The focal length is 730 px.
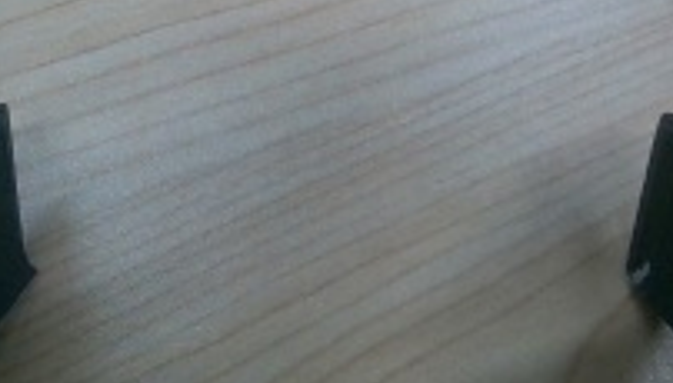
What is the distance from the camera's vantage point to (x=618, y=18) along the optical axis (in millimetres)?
123

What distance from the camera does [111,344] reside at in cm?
9.6

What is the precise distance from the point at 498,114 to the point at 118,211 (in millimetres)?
59

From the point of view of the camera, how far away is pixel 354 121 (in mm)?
111

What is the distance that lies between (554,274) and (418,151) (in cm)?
2.6

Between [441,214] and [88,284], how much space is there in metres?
0.05

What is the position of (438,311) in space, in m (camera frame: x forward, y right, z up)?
(0.103, 0.013, -0.016)

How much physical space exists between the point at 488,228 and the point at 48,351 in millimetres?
63

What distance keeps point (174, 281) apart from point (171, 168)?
0.056ft

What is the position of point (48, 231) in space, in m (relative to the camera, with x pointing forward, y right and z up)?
(0.100, -0.041, -0.006)

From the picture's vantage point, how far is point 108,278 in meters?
0.10

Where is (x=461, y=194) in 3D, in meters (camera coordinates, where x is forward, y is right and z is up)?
(0.109, 0.018, 0.000)

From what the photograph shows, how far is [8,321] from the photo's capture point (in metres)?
0.10

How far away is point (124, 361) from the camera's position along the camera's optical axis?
0.10 m

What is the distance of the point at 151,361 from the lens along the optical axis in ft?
0.32

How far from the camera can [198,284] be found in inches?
3.94

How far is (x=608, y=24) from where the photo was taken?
123mm
